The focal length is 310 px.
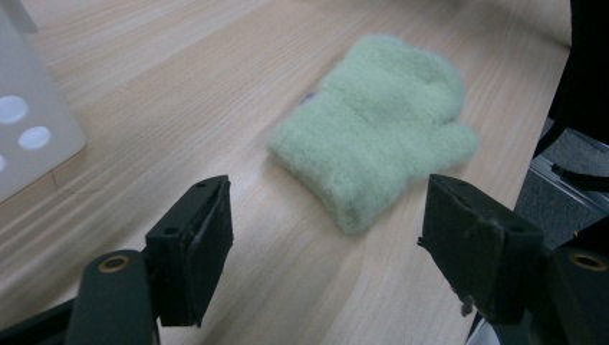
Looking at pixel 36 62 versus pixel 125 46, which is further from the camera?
pixel 125 46

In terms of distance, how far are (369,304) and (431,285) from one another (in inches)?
1.20

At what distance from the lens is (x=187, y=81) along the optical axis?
0.514ft

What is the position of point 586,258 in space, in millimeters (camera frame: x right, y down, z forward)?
(56, 17, 61)

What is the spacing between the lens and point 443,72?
17.4 centimetres

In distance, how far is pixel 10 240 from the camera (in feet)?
0.348

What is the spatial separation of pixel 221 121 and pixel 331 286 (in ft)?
0.294

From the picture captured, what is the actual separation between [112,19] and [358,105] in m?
0.138

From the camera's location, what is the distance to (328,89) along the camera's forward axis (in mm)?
159

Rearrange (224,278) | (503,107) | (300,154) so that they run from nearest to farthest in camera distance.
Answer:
(224,278) < (300,154) < (503,107)

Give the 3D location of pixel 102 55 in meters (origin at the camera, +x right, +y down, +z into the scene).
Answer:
(-0.099, -0.058, 0.152)

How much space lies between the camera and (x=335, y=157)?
13.8cm

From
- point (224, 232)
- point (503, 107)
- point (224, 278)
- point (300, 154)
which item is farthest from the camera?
point (503, 107)

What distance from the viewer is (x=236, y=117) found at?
153mm

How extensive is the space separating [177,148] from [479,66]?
20.8 centimetres

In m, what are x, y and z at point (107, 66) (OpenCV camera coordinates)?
(-0.095, -0.051, 0.149)

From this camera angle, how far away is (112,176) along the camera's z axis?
4.91 inches

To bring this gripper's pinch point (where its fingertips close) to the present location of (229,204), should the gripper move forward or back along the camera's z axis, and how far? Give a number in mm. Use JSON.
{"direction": "back", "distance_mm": 24}

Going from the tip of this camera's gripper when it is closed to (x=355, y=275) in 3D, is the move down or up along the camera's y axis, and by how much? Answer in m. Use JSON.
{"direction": "down", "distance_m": 0.035}

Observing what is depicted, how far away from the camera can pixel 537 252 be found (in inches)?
2.51

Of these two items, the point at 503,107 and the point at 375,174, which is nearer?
the point at 375,174

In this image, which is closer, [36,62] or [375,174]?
[36,62]

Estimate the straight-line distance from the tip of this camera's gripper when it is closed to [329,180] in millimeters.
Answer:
21

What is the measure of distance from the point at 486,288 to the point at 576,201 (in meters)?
1.292

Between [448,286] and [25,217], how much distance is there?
0.168 metres

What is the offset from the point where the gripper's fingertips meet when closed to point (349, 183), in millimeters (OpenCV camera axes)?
(10, -3, 21)

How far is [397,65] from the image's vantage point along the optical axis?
0.172 metres
